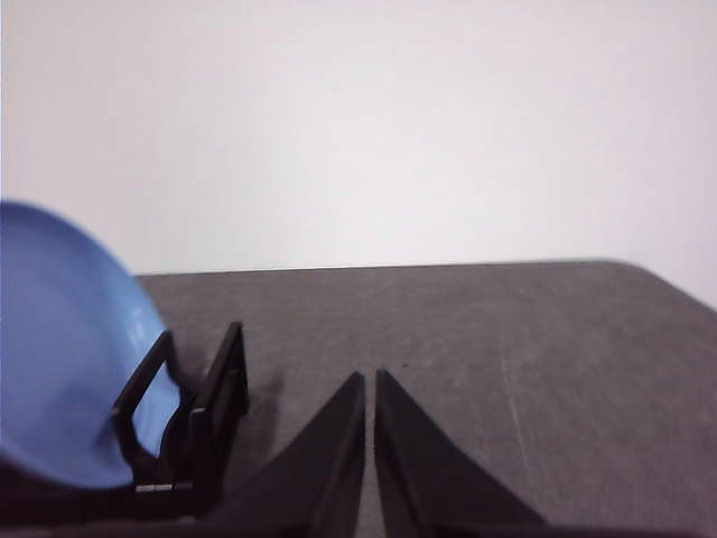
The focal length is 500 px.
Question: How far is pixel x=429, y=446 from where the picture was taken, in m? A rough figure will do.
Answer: 0.08 m

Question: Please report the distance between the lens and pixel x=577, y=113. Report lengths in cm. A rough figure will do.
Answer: 69 cm

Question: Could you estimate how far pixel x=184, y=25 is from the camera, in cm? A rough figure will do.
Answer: 62 cm

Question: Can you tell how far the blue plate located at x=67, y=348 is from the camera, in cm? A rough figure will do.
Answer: 35 cm

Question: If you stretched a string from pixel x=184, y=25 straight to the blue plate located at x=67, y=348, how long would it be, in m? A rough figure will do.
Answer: 0.44 m

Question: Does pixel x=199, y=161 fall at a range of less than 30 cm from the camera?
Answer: No

